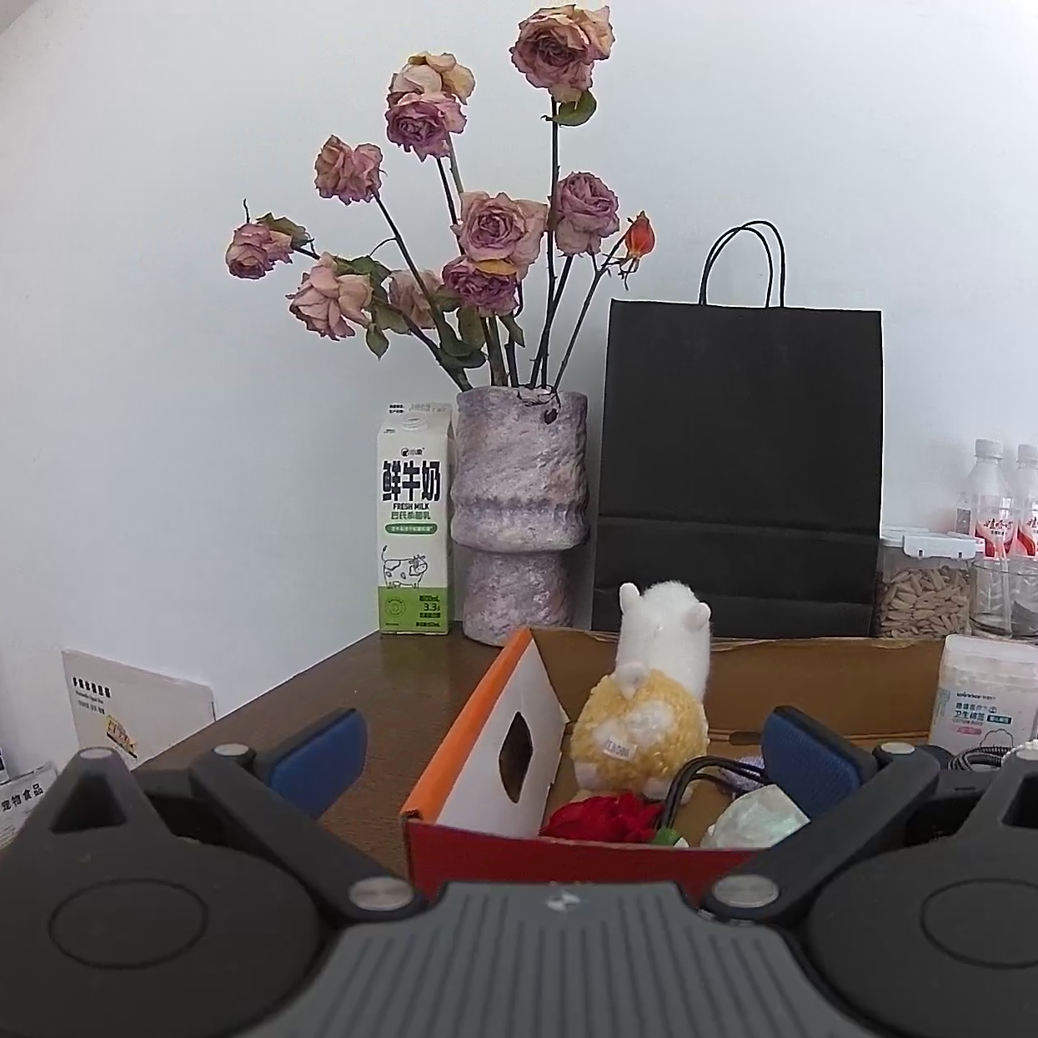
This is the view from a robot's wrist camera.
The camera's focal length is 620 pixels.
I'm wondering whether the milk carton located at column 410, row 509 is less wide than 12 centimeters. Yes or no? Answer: yes
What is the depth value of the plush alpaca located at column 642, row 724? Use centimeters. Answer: 24 centimeters
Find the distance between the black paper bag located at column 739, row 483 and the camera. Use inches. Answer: 20 inches
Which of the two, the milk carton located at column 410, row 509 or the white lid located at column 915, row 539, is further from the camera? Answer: the milk carton
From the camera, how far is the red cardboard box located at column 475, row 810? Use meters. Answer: 0.20 meters
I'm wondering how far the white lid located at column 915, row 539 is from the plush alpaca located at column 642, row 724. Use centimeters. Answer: 38 centimeters
